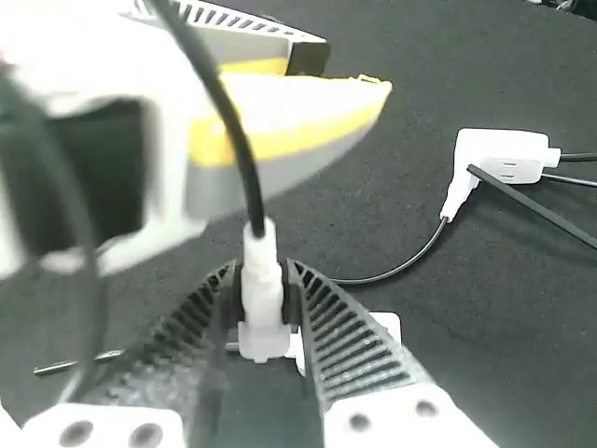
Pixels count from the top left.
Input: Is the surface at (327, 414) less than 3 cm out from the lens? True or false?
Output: False
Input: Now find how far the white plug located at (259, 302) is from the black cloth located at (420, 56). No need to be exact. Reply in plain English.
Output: The direct distance between the black cloth located at (420, 56) and the white plug located at (259, 302) works out to 31 cm.
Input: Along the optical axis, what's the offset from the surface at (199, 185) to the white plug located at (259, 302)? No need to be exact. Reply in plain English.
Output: Behind the surface at (199, 185), at a greater camera distance, sits the white plug located at (259, 302), by 3 cm.
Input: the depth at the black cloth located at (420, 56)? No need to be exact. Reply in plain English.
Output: In camera coordinates, the black cloth located at (420, 56) has a depth of 35 cm.
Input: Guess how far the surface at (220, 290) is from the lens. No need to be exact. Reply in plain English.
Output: The surface at (220, 290) sits 11 cm from the camera.
